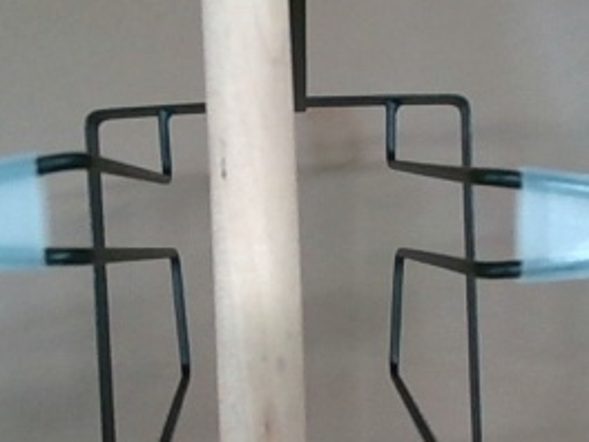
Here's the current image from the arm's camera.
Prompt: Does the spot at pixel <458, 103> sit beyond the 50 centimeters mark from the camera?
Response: no

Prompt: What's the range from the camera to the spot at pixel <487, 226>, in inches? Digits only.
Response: 15.6

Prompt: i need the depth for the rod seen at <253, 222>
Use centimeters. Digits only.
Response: 12.5

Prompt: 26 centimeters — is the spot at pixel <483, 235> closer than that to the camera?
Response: no

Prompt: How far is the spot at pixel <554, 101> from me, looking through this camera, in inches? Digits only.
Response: 15.7

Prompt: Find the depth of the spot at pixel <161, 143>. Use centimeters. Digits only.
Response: 41.6

